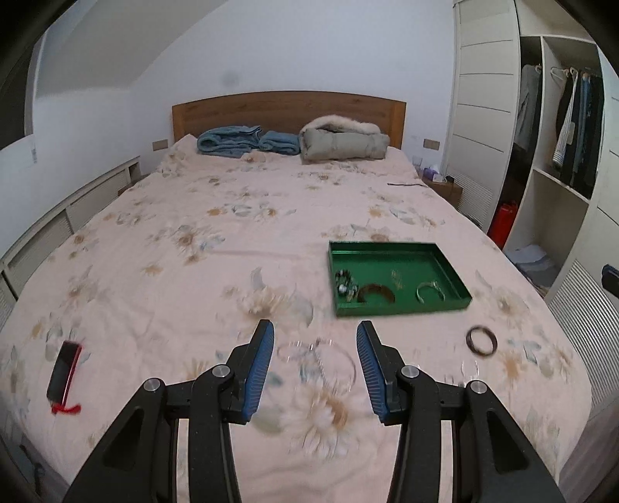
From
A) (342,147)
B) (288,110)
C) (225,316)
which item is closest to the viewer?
(225,316)

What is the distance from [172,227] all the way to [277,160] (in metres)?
0.854

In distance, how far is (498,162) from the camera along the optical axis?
3.702ft

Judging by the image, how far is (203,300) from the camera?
17.23 inches

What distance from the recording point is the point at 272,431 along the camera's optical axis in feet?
0.833

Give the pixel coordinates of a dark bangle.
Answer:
(482, 341)

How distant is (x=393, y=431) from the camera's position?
25.5 cm

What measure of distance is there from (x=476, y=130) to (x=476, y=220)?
70.0 centimetres

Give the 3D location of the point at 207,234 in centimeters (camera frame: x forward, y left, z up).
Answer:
(64.6, 31.2, 8.4)

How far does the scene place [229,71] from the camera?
126.8 cm

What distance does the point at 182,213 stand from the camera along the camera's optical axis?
770 millimetres

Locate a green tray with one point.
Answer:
(453,276)

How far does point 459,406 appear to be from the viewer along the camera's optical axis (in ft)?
0.198

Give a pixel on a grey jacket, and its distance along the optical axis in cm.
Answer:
(344,141), 124.5 cm

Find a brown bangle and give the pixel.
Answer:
(375, 289)

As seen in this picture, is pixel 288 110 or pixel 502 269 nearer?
pixel 502 269

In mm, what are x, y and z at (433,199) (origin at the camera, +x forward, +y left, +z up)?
(996, -558, 301)

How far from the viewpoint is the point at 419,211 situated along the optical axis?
85.3cm

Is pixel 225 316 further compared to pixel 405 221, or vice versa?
pixel 405 221

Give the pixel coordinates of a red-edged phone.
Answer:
[64,372]

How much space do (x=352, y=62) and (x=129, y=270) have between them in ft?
6.120

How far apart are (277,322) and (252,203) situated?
0.549m

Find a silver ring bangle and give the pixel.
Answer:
[430, 291]
